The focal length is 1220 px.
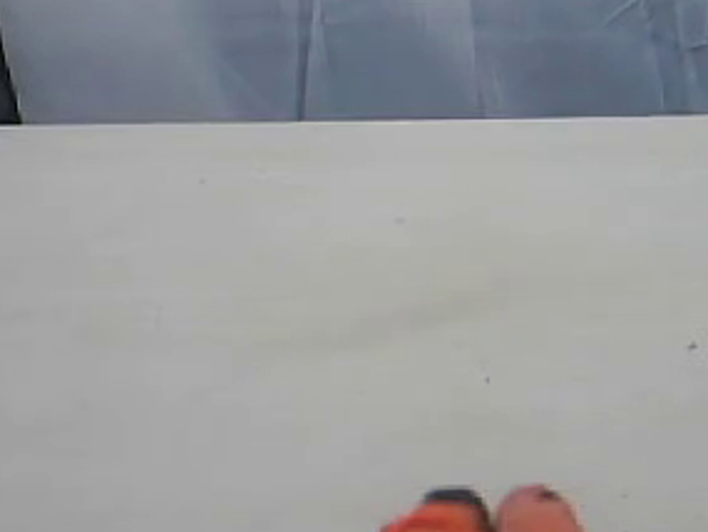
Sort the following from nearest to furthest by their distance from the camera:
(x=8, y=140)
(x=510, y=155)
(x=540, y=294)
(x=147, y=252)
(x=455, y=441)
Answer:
(x=455, y=441) < (x=540, y=294) < (x=147, y=252) < (x=510, y=155) < (x=8, y=140)

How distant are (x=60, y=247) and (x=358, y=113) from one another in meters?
0.299

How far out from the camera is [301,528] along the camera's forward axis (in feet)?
1.345

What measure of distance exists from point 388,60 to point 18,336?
0.375m

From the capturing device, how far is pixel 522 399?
461 millimetres

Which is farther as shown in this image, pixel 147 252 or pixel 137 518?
pixel 147 252

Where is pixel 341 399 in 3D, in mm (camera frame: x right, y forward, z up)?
(-5, 471, -51)

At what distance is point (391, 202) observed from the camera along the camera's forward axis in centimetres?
61.2

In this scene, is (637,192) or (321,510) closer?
(321,510)

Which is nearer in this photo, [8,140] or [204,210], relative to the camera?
[204,210]

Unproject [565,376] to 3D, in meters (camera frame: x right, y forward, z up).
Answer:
(0.082, 0.472, -0.043)

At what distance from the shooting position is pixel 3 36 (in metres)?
0.817

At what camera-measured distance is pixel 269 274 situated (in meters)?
0.557

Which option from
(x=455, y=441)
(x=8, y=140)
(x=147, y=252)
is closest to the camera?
(x=455, y=441)

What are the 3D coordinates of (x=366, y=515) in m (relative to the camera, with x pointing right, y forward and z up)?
(0.004, 0.413, -0.084)

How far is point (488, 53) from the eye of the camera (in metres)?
0.818

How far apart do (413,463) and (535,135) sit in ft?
0.944

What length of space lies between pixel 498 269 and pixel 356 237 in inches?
2.91

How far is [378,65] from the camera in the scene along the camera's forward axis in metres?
0.825

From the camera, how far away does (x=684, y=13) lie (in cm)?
79.2

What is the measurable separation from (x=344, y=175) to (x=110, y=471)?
24.2 centimetres

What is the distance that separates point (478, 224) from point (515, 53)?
0.267 meters

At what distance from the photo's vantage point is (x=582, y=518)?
0.402 meters
